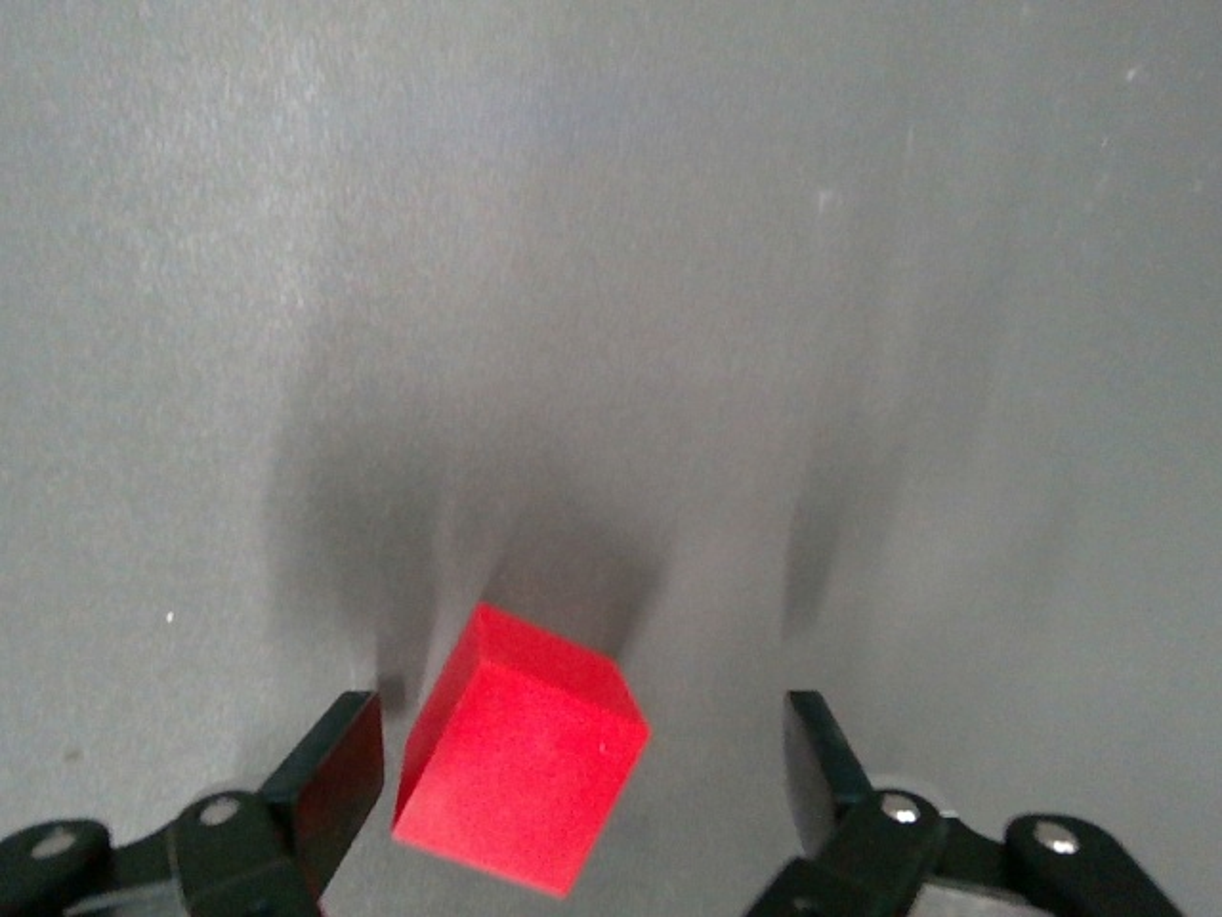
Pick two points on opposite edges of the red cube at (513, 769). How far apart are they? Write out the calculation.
Real size ≈ 4.6 cm
Endpoints: (466, 865), (576, 644)
Apparent size = √((576 − 466)² + (865 − 644)²) = 247 px
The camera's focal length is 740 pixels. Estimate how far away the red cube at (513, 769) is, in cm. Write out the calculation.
Distance = focal length × real size ÷ apparent size = 740 × 4.6 ÷ 247 = 13.8 cm
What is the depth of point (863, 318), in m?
0.169
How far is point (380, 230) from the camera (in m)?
0.147
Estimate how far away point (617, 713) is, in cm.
13.0
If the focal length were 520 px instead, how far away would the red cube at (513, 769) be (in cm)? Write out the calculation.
Distance = focal length × real size ÷ apparent size = 520 × 4.6 ÷ 247 = 9.7 cm
